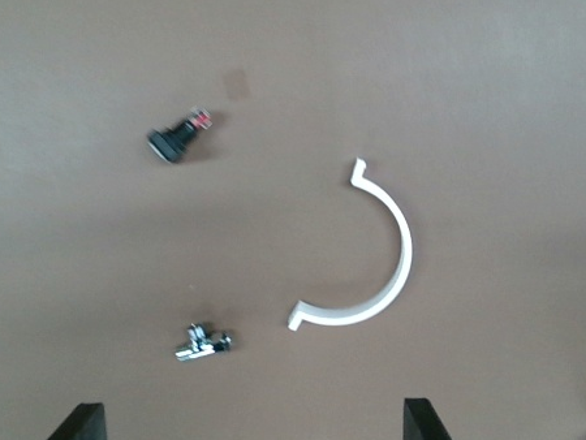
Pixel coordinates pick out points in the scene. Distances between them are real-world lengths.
Please give distance of point column 410, row 8 from point column 41, row 212. 17.7 inches
How much is the distance from point column 366, row 296 to point column 530, row 12? 13.0 inches
depth of point column 159, row 132 19.7 inches
does the camera sit more than 9 inches from point column 366, row 296
(Y/N) Y
